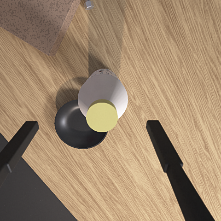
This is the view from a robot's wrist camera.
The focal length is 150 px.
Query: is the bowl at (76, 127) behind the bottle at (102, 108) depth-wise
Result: Yes.
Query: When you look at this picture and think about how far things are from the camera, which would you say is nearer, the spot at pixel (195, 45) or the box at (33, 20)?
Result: The box at (33, 20).
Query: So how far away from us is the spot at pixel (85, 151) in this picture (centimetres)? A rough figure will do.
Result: 39 cm.
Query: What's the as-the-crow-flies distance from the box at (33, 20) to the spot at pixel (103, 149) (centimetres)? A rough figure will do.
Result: 31 cm.
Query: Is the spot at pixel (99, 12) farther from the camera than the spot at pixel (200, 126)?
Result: No.
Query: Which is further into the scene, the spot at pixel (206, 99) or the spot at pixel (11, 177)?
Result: The spot at pixel (11, 177).
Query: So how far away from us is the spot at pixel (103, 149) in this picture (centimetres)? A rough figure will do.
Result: 39 cm.
